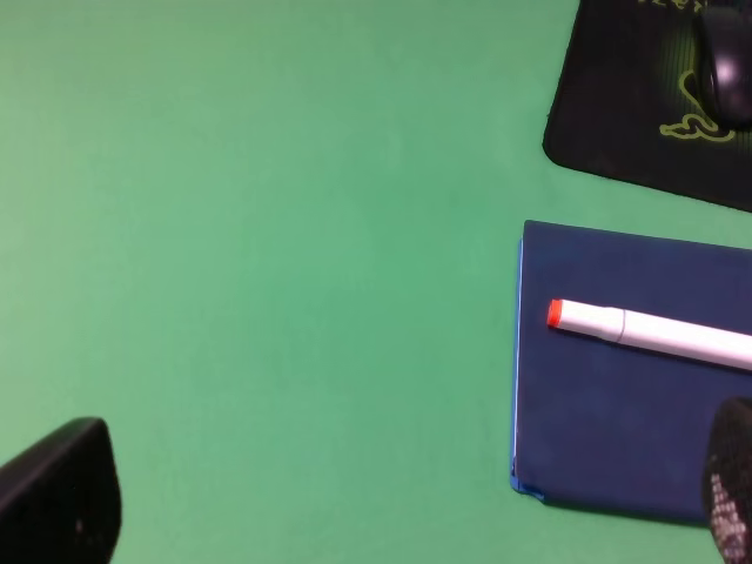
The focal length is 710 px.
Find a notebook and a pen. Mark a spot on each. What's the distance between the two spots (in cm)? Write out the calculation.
Notebook: at (601, 413), depth ≈ 36.6 cm
Pen: at (653, 333), depth ≈ 37.6 cm
Gap across the image ≈ 5.0 cm
Depth gap = 37.6 − 36.6 = 1.0 cm
Straight-line distance = √(gap across the image² + depth gap²) = √(5.0² + 1.0²) = 5.1 cm
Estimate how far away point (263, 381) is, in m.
0.38
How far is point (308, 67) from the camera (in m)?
0.51
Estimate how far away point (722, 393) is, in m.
0.37
